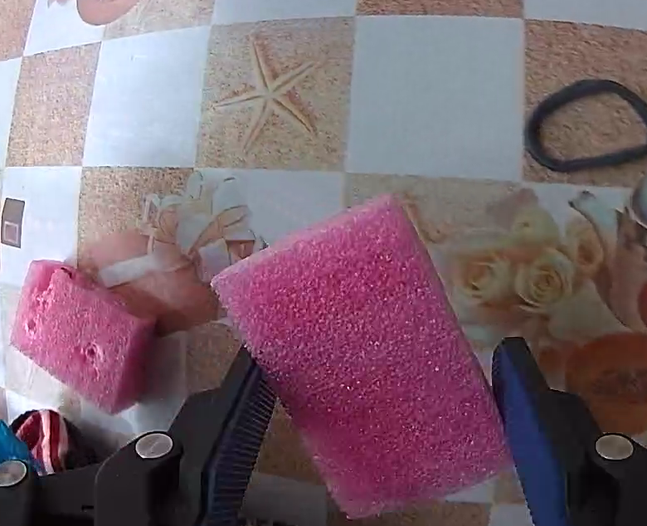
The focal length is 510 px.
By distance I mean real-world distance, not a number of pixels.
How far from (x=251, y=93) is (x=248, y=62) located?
0.014m

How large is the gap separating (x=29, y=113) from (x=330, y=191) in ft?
0.588

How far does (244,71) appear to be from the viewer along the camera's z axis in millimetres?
201

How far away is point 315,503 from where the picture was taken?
200 millimetres

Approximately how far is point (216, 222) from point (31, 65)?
0.506ft

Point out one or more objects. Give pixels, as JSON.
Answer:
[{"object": "hair tie", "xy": [595, 127]}]

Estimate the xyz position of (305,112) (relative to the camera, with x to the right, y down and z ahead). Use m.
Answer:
(-0.008, -0.059, 0.194)

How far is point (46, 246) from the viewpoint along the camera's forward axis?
0.236m

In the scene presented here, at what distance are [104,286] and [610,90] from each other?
23.0 centimetres

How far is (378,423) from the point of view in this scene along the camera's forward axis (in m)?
0.108

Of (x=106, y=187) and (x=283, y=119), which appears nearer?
(x=283, y=119)

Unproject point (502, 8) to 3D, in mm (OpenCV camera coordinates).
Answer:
(67, -97, 170)

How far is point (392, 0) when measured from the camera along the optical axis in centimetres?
18.2

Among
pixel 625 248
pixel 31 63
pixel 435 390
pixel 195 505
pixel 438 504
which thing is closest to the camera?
pixel 195 505

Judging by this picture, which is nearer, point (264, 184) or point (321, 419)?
point (321, 419)

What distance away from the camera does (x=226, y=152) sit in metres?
0.204

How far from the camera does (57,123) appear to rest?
232 mm

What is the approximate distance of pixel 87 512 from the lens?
0.235 feet
